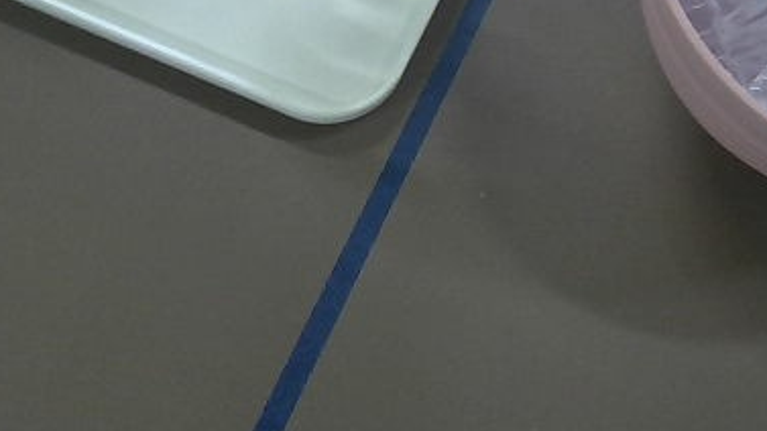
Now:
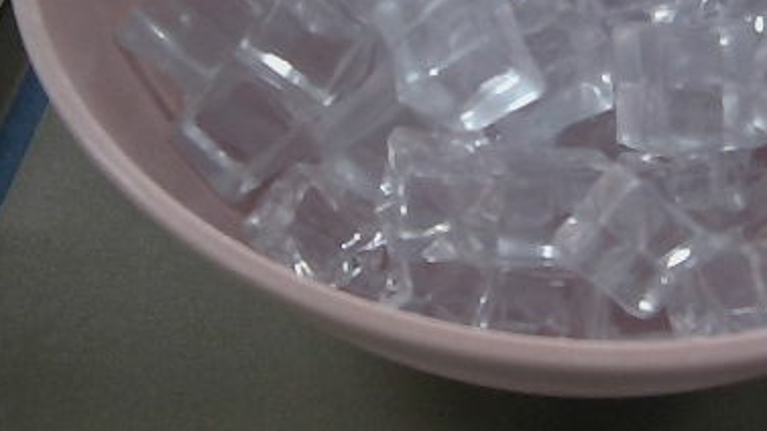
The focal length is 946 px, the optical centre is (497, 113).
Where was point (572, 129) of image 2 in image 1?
out of view
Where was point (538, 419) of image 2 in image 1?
[760, 209]
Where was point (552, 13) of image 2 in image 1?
out of view
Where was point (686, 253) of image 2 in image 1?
out of view
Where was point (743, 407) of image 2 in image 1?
out of view
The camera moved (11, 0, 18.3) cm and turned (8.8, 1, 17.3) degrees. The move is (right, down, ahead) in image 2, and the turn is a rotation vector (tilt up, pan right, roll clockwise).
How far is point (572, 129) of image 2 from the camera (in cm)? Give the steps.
Same point in image 1: out of view, so can't triangulate
Depth ~ 18.0 cm
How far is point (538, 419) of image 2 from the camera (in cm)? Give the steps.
Same point in image 1: (760, 209)
Lens distortion: small
Without the rotation = (760, 209) rotated by (-8.8, -1, -17.3) degrees = (787, 274)
Parallax in x = 787 - 538 = 249 px
Pixels from centre = 787 - 497 = 290 px
Depth = (focal length * move right - pixels from centre * move ahead) / parallax = (946 * 11 - 290 * 18.3) / 249 = (10406 - 5307) / 249 = 5099 / 249 = 20.5 cm
